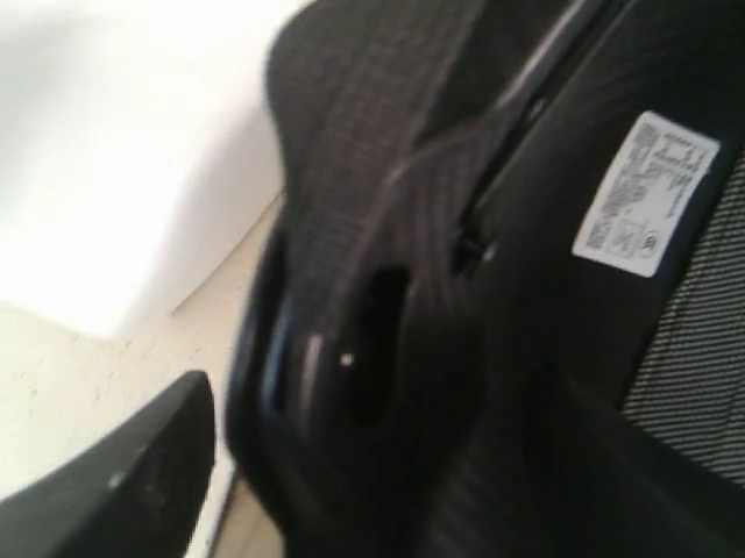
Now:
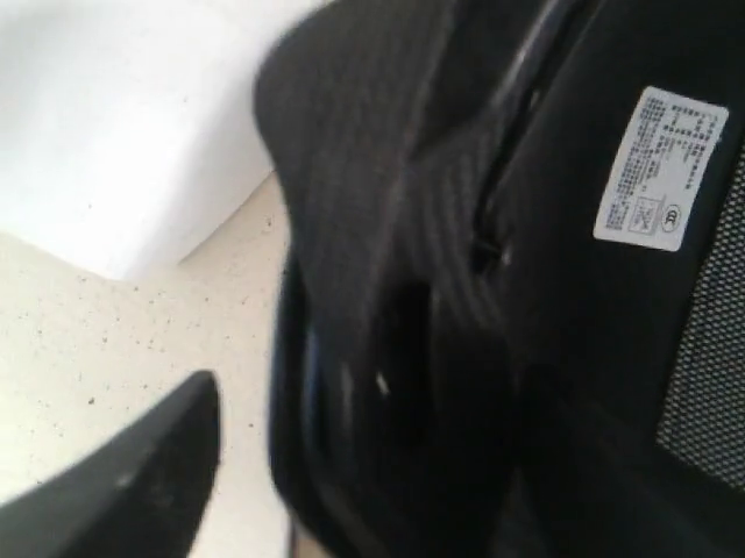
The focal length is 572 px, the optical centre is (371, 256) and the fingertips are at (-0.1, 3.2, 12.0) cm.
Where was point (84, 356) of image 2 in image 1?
[78, 412]
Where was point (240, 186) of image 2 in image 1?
[228, 235]
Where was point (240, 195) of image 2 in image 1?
[229, 244]
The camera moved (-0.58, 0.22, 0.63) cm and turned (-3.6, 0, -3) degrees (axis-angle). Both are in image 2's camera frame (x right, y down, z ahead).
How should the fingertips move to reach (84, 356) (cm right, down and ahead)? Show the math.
Match in image 1: (78, 412)
Lens distortion: small
Corrected for the turn = (78, 412) rotated by (3.6, 0, 3) degrees = (75, 359)
Shift in x = 75 − 84 = -9 px, too small to triangulate
Estimated depth ≈ 21.1 cm
Right of the camera = (x − centre x) × depth / focal length = (84 − 371) × 21.1 / 572 = -10.6 cm
Down from the camera = (y − centre y) × depth / focal length = (356 − 256) × 21.1 / 572 = 3.7 cm
Offset = (right, down, depth) − fingertips = (-10.6, 3.7, 21.1) − (-0.1, 3.2, 12.0) = (-10.5, 0.5, 9.1) cm
Would closing now pinch that exact spot? no
